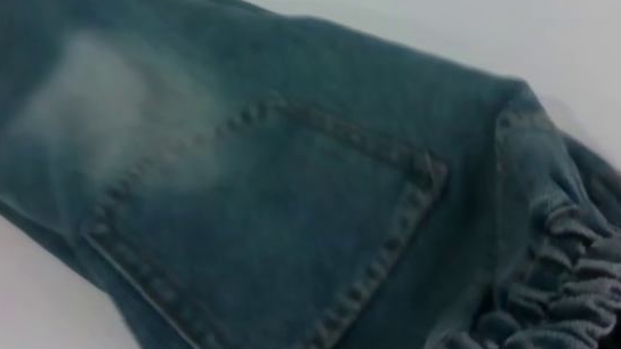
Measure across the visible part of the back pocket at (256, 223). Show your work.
Actual span ~ 12.2 cm
Endpoints: (178, 330), (334, 118)
Span in pixels = sqrt((334 - 178)**2 + (330 - 118)**2) = 263 px
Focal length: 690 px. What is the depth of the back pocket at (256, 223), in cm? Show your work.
Distance = focal length * actual span / span in pixels = 690 * 12.2 / 263 = 32.0 cm
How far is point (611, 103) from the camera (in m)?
0.30
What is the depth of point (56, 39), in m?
0.44
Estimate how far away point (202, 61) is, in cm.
38.8
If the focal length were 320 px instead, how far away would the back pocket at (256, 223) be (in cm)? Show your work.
Distance = focal length * actual span / span in pixels = 320 * 12.2 / 263 = 14.8 cm
